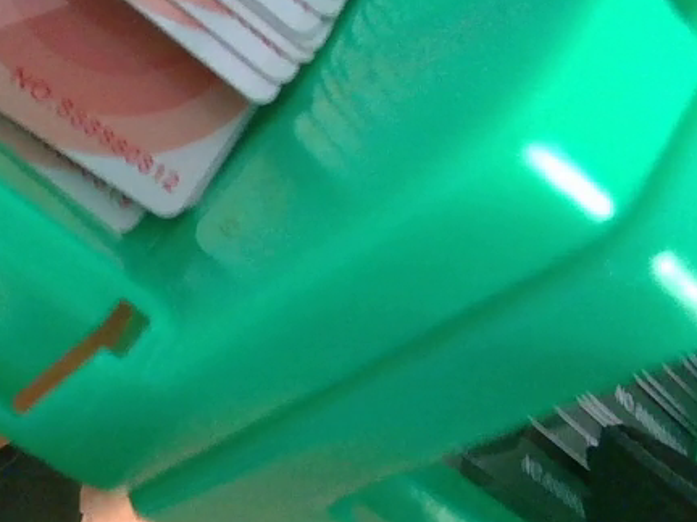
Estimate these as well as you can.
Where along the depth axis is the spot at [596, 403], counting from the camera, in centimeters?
12.8 cm
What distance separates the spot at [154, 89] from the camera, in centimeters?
8.8 cm
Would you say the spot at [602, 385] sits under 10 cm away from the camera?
Yep
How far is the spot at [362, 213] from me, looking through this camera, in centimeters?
4.1 cm
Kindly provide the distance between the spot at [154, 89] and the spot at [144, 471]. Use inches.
2.1 in
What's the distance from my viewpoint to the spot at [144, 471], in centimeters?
6.4 cm
